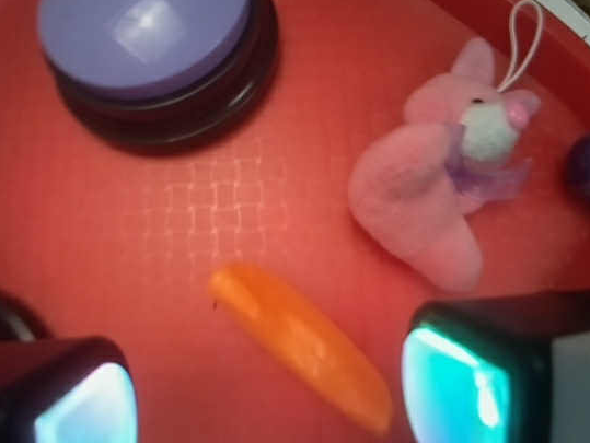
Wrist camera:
- What's farther from the viewpoint: the spot at 304,344 or pixel 523,44? Reply in plain English.
- Between the spot at 304,344 and pixel 523,44, the one lying at greater depth is pixel 523,44.
- Pick the farther one: pixel 219,13 or pixel 512,205. Reply in plain English.
- Measured from the camera, the farther of pixel 219,13 and pixel 512,205 is pixel 512,205.
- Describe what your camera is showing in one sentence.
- A small plush animal with a cord loop, a long curved orange object and a round purple-topped object with a black base lie on a red textured surface, with parts of my gripper at the lower edges.
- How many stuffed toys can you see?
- I can see one stuffed toy.
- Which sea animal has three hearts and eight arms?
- An octopus
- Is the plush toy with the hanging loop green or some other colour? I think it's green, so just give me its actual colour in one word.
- Pink
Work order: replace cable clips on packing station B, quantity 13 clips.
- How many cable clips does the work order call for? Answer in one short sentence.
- The work order calls for 13 clips.
